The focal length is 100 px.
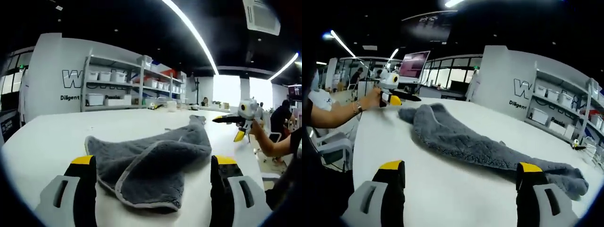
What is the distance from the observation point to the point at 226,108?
300.1cm

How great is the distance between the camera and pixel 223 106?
305.0 cm

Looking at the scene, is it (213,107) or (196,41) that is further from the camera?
(213,107)

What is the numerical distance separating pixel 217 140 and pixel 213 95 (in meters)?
5.853

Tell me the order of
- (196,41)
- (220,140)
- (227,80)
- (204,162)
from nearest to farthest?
(204,162), (220,140), (196,41), (227,80)

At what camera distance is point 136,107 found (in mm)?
2693

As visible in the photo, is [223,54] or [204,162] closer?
[204,162]

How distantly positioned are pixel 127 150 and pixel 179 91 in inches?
179.71

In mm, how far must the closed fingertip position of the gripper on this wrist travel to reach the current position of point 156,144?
39

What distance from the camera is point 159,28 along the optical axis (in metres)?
1.887

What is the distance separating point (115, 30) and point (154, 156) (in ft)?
9.145

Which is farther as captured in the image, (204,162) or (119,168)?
(204,162)

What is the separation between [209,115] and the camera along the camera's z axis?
1053 mm

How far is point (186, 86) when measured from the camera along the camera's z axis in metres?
5.579

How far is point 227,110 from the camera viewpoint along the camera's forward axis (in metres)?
2.594

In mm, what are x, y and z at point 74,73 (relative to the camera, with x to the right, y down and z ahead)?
(-1983, -1006, 1793)

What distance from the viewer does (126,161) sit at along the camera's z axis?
0.486ft

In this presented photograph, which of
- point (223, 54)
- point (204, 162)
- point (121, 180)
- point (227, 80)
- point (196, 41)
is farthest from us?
point (227, 80)

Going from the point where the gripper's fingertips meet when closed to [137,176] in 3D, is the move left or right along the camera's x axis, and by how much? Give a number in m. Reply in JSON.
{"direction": "left", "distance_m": 0.021}

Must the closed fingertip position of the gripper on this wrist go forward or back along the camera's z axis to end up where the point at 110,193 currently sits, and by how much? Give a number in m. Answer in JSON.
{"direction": "back", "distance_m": 0.023}

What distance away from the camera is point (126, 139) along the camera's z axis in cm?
31.5

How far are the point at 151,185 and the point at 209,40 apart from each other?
3.656 m

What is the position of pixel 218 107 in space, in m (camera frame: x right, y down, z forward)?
(2.339, -0.212, 3.016)

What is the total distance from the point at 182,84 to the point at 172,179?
5.402 meters

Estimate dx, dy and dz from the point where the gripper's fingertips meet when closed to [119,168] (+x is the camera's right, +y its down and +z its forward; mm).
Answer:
(-53, 41, 15)

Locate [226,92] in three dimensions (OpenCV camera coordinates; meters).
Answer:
(4.140, -1.129, 4.434)

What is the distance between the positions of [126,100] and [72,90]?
1.562 meters
